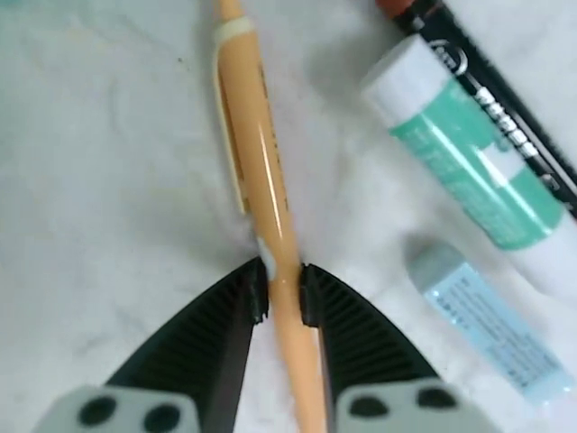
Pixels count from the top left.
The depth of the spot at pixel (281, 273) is thirteen centimetres.
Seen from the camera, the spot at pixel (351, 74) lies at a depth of eleven centimetres.
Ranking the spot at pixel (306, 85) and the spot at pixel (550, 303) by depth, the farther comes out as the spot at pixel (550, 303).
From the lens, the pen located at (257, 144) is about eleven centimetres away.
